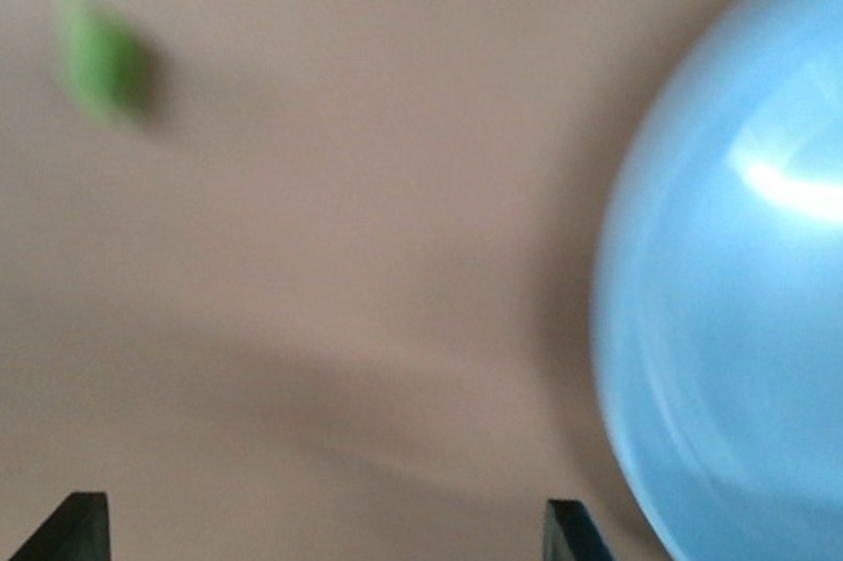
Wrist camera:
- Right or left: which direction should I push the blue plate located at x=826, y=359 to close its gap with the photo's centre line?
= left
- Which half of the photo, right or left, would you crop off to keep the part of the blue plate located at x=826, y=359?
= left
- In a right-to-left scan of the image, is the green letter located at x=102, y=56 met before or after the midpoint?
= after
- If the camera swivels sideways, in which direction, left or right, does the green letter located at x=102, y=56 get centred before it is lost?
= left
